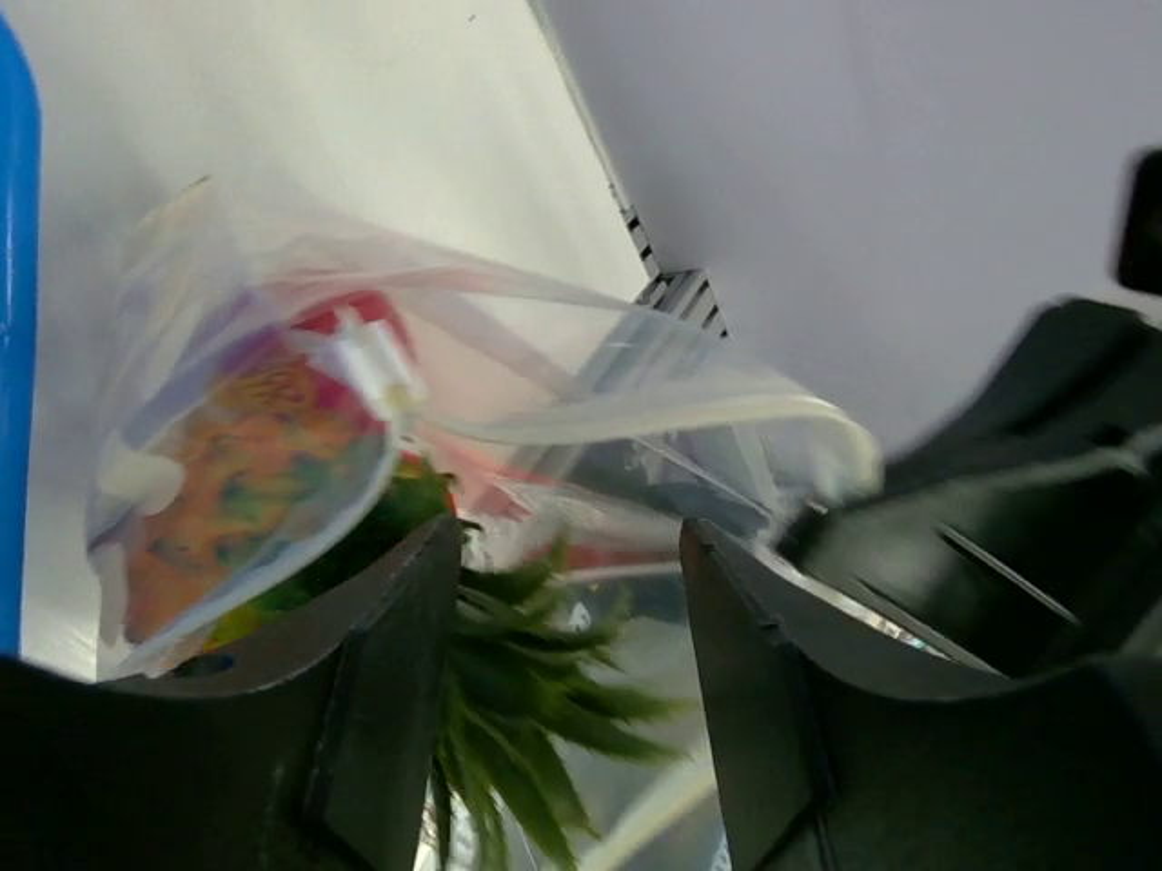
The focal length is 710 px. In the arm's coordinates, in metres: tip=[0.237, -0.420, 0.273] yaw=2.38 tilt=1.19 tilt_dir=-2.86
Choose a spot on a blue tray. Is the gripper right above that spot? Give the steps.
Blue tray: pixel (19, 412)
Where the gripper would land: (123, 505)
Gap right in the image ~ -0.066 m
Gap up in the image ~ 0.028 m
Image right, in the arm's axes = (cos(yaw), sin(yaw)) = (cos(2.38), sin(2.38)) = (-0.724, 0.690)
Image up, in the arm's axes = (-sin(yaw), cos(yaw)) = (-0.690, -0.724)
Move = gap right * image right + gap up * image up = -0.066 * (-0.724, 0.690) + 0.028 * (-0.690, -0.724) = (0.028, -0.066) m
Target = tip + move = (0.237, -0.420) + (0.028, -0.066) = (0.265, -0.486) m
Length of the move = sqrt(0.028**2 + (-0.066)**2) = 0.072 m
Lined up (within 0.02 m)? 0.072 >= 0.02, so no
